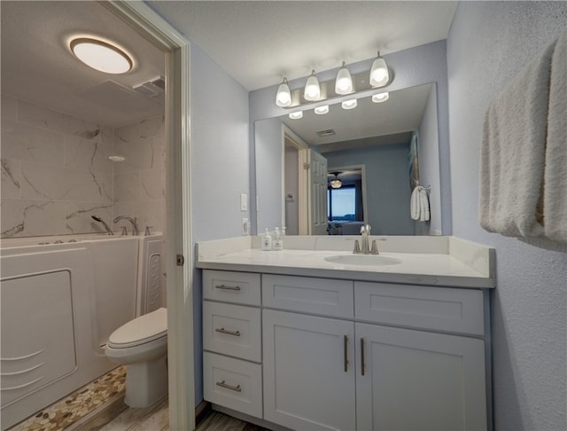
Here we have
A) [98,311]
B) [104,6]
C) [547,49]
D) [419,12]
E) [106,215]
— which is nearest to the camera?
[547,49]

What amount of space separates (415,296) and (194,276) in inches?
41.4

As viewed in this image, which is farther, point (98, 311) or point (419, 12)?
point (98, 311)

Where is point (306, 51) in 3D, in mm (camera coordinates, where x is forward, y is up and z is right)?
(1452, 965, 139)

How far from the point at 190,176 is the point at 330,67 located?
3.77 ft

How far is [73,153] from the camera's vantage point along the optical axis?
92.7 inches

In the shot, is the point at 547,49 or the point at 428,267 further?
the point at 428,267

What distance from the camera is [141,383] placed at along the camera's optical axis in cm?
146

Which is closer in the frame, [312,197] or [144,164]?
[312,197]

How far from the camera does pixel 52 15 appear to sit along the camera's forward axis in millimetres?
1198

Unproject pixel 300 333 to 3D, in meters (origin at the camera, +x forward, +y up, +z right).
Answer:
(1.11, -0.53, 0.08)

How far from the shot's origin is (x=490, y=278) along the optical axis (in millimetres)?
836

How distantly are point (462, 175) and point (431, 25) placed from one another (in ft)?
2.65

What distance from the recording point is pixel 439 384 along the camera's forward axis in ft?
2.97

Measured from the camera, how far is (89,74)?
170 cm

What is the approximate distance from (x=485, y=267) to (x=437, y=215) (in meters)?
0.60

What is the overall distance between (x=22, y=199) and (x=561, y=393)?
3183mm

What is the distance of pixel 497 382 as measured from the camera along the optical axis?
2.77ft

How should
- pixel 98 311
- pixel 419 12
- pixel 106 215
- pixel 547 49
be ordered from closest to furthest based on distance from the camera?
1. pixel 547 49
2. pixel 419 12
3. pixel 98 311
4. pixel 106 215

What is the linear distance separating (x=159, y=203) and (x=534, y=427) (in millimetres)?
2584

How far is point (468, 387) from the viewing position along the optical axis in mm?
870

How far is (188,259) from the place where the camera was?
1274mm

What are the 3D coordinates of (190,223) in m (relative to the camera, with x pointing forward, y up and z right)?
(1.28, -0.04, -0.49)
